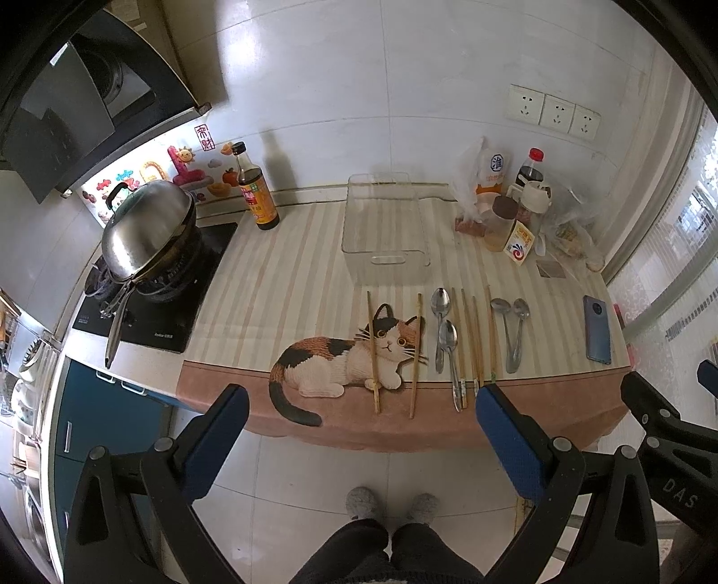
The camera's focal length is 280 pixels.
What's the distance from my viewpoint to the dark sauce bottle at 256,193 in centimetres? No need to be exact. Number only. 58
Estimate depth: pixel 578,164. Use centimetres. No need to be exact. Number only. 48
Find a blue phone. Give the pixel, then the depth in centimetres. 597,329, 43 cm
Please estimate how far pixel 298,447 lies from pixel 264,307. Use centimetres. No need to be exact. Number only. 85
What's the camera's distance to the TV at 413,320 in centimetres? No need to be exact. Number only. No TV in view
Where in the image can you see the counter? 278,279
